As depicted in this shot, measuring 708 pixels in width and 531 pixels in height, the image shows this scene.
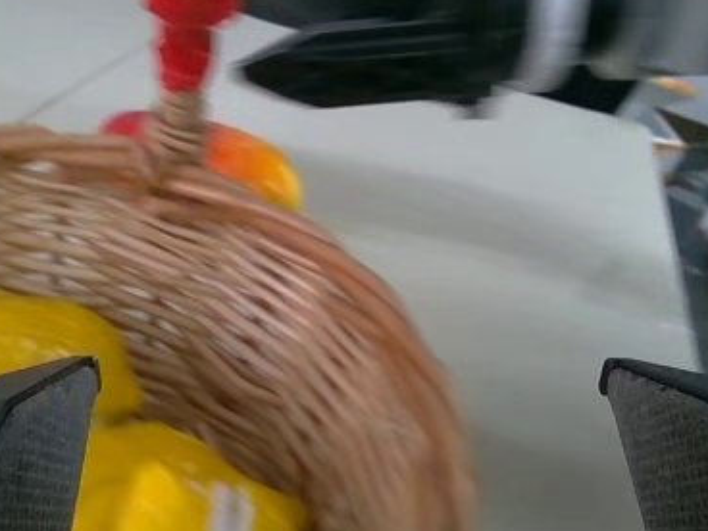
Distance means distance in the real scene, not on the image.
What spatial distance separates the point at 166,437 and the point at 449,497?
0.283 feet

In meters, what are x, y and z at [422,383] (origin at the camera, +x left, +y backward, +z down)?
(-0.016, -0.184, 0.029)

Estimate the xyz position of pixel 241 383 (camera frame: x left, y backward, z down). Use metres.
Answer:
(0.036, -0.235, 0.037)

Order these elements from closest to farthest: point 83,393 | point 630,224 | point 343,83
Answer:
point 83,393 < point 343,83 < point 630,224

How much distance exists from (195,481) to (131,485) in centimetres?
1.7

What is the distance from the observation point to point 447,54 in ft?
0.825

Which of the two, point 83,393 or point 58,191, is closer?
point 83,393

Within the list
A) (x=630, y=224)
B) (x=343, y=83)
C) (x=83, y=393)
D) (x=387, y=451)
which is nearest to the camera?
(x=83, y=393)

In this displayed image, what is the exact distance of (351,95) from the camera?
10.41 inches

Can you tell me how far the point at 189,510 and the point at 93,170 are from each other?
0.349 feet

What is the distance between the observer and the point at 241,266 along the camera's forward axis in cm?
22.6

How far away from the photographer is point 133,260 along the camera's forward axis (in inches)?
9.32

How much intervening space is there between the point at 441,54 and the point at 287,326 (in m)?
0.102

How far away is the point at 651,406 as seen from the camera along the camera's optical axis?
3.79 inches

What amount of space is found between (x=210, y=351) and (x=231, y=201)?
0.053 m

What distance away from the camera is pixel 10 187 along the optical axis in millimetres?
221

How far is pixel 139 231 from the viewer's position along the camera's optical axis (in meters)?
0.231

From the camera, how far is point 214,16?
18.8cm

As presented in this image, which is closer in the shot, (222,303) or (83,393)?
(83,393)

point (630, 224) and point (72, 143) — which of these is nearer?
point (72, 143)

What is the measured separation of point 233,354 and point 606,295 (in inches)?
10.61

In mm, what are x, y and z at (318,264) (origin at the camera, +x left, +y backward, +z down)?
(10, -212, 0)

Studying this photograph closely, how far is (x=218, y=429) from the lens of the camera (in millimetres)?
244
